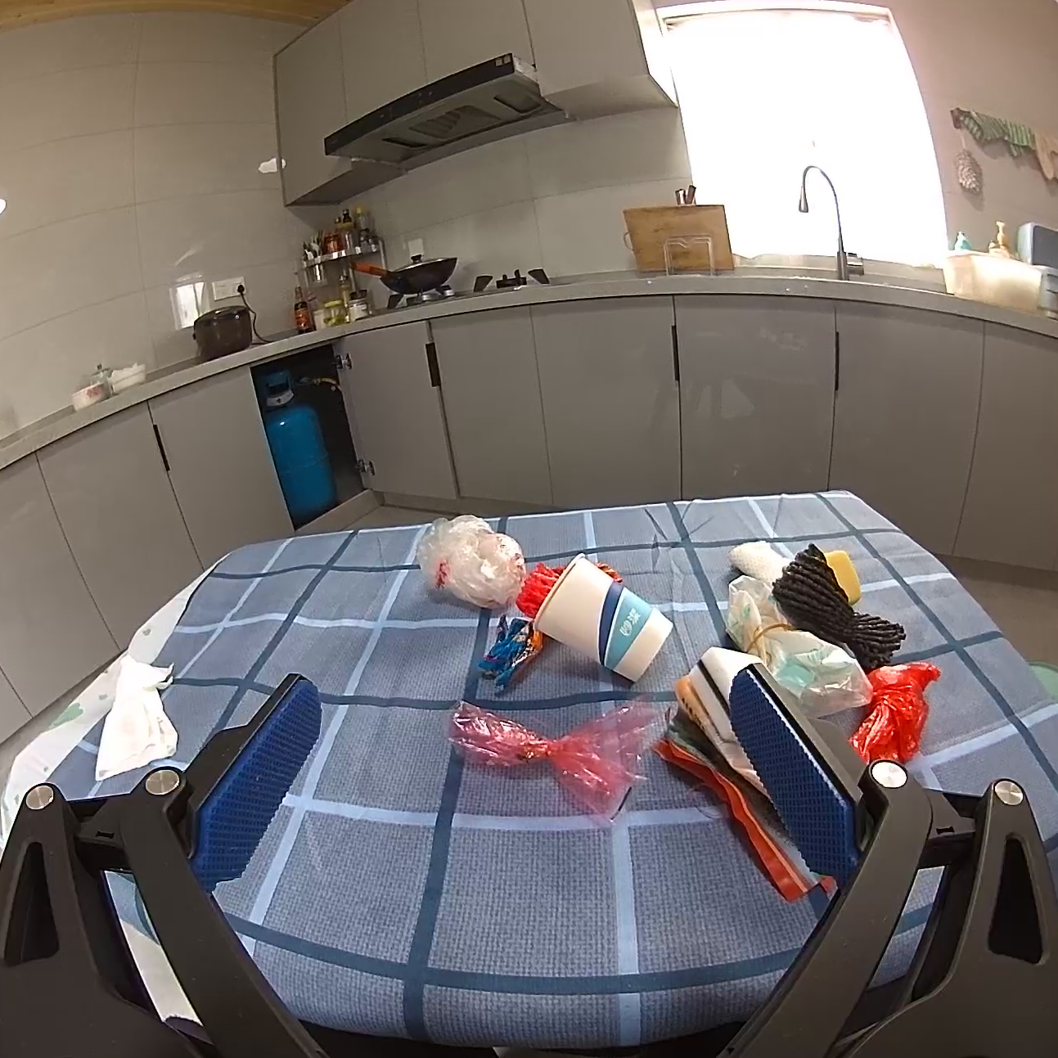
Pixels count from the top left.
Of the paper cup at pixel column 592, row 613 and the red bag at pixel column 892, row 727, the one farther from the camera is the paper cup.
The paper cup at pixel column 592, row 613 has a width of 5.6 centimeters.
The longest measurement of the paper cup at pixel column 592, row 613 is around 8.7 centimeters.
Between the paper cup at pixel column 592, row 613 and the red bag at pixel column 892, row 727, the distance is 21.9 centimeters.
